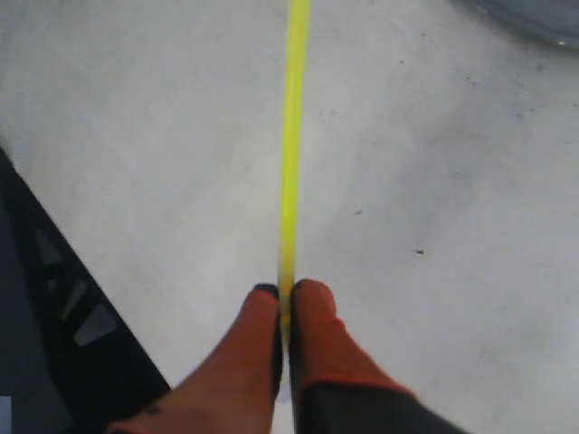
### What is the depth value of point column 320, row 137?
27.1 centimeters

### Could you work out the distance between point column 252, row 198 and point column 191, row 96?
9.2 centimeters

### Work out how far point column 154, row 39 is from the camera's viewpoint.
33.9 centimeters

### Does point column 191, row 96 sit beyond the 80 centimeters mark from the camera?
No

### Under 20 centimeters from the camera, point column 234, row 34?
No

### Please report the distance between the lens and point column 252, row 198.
28.4 centimeters

